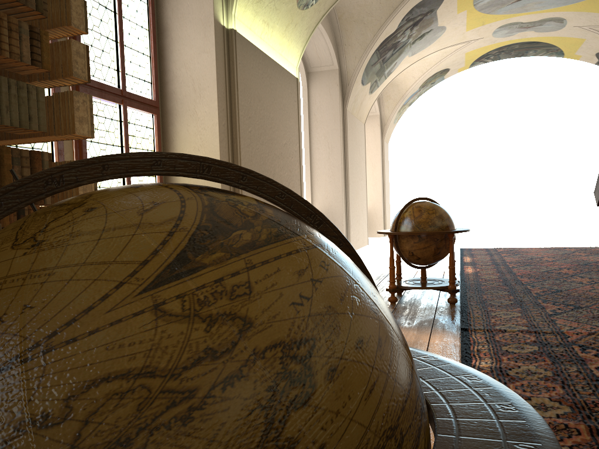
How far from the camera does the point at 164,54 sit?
7386 millimetres

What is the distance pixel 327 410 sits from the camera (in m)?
0.60

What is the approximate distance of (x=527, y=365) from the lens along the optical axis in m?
4.14

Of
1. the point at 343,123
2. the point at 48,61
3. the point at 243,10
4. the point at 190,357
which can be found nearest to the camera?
the point at 190,357

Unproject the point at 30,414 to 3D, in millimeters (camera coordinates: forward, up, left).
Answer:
(517, -179, 268)

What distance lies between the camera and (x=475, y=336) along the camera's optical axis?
5.08 metres

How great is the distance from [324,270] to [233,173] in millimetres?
319

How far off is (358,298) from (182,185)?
0.34 metres

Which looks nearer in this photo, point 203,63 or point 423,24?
point 203,63

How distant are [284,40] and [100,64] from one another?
420 cm

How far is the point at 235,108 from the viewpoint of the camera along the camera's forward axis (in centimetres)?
757

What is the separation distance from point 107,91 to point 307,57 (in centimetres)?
913

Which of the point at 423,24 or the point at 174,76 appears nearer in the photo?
the point at 174,76

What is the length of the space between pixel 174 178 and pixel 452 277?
162 inches

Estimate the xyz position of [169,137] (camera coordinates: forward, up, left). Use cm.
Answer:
(744, 140, 187)

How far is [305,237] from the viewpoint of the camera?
793mm

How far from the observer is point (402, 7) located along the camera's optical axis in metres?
13.4

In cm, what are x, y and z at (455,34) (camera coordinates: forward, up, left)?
(1766, 682, -531)

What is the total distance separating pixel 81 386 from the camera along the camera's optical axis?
53 cm

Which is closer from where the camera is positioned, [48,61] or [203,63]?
[48,61]

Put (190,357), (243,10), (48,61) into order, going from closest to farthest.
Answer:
(190,357), (48,61), (243,10)

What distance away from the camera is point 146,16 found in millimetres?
7140

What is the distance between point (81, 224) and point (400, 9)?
14313 mm
